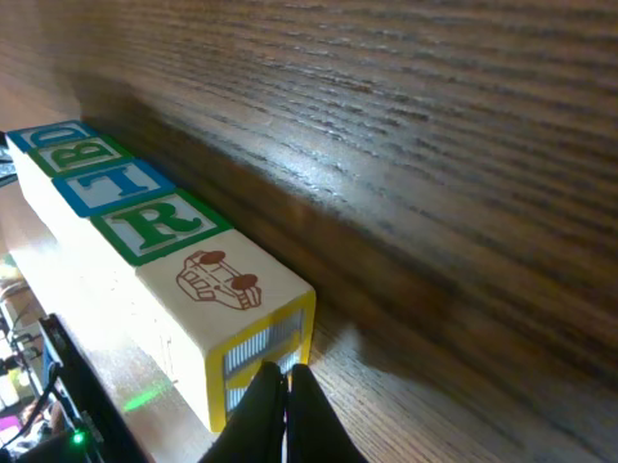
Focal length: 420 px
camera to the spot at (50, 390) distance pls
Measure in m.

approx. 0.422 m

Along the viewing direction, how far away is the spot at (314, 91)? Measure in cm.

approx. 7.7 cm

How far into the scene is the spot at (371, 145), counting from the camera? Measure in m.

approx. 0.072 m

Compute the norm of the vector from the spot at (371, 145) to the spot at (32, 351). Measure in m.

approx. 2.228 m

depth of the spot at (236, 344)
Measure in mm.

approx. 82 mm

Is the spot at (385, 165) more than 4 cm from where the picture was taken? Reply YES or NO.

YES

